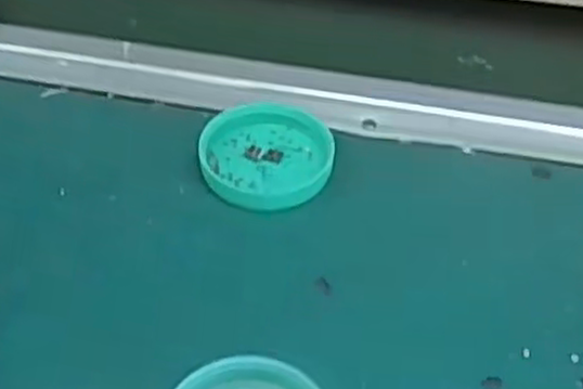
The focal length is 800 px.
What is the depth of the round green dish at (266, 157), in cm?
41.2
